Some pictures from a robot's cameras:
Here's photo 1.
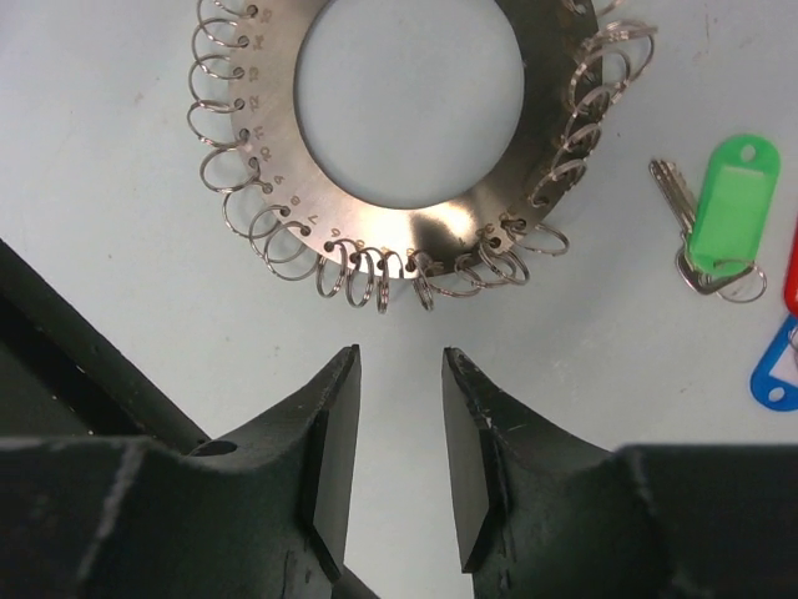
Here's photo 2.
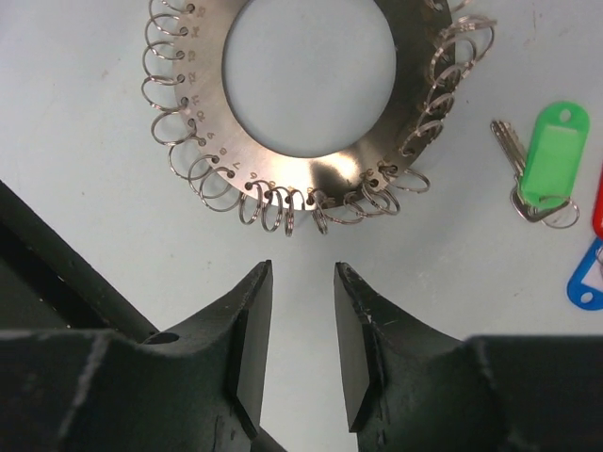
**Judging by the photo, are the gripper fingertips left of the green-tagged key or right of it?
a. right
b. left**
b

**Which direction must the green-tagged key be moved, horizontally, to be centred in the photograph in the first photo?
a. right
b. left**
b

